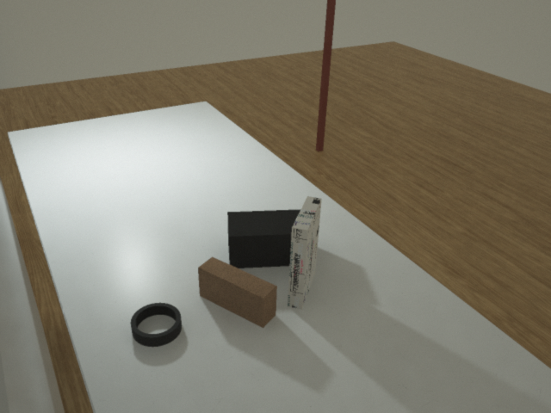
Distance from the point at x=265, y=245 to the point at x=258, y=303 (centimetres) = 18.5 cm
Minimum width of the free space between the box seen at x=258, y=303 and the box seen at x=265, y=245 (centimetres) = 6.3 cm
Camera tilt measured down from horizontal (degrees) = 31°
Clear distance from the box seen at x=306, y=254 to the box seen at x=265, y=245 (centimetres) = 1.8 cm
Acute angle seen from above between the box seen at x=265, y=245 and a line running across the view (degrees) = 7°
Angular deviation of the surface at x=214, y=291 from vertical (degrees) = 0°
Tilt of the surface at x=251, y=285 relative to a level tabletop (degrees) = 0°
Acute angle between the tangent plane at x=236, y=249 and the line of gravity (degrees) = 0°
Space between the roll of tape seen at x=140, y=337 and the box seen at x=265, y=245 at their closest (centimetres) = 17.9 cm
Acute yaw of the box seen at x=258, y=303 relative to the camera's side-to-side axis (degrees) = 34°
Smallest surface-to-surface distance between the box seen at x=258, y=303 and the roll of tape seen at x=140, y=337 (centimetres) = 7.1 cm
